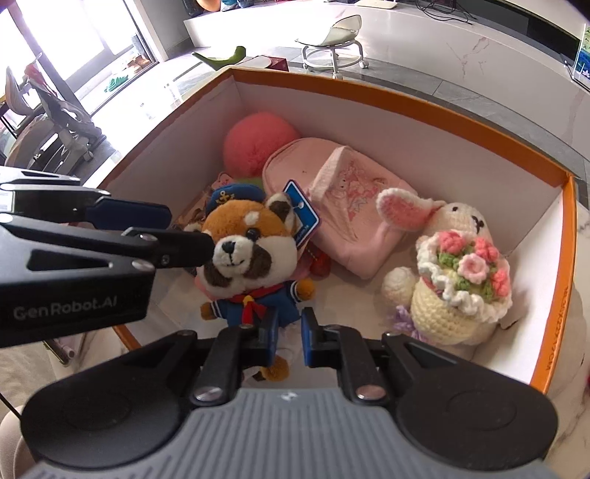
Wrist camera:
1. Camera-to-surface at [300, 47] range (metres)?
1.320
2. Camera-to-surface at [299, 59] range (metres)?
1.245
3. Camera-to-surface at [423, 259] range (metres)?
0.139
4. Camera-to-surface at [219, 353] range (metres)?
0.076
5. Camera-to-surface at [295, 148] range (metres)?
0.220
